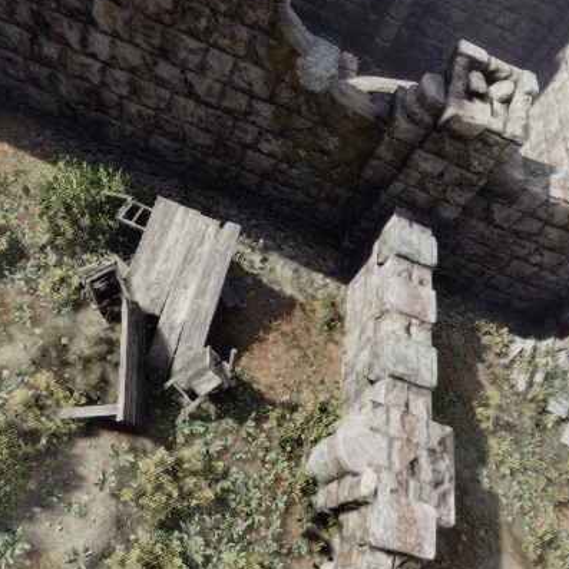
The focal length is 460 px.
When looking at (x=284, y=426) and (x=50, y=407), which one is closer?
(x=50, y=407)

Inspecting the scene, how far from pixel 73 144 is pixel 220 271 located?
4.13 metres

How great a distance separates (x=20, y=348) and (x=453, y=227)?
7.86 m

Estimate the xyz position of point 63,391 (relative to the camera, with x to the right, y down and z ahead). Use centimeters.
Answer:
(-301, 146, 586)

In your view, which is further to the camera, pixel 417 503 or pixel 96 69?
pixel 96 69

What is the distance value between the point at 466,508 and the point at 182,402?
16.1 feet

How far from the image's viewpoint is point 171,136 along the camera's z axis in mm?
8699

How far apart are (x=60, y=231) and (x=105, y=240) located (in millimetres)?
761

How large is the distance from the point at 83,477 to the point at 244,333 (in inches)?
133

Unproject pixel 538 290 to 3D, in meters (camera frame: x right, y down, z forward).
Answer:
(5.31, 0.20, 10.27)

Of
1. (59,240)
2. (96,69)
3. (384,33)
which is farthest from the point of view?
(384,33)

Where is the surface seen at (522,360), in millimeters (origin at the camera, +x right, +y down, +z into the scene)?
(4830, 1621, 9728)

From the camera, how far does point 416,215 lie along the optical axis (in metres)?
8.61

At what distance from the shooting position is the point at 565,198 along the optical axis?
8.55m

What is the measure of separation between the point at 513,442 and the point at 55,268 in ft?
28.1

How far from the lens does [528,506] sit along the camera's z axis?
25.6ft

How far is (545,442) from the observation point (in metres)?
8.91

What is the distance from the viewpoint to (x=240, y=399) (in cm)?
680

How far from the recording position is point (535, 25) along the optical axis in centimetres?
1538

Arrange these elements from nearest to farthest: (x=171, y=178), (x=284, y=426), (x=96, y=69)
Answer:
(x=284, y=426) → (x=96, y=69) → (x=171, y=178)

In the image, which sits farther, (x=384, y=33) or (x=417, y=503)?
(x=384, y=33)

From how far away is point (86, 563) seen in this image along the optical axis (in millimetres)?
4770

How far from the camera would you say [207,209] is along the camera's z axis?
8.97m
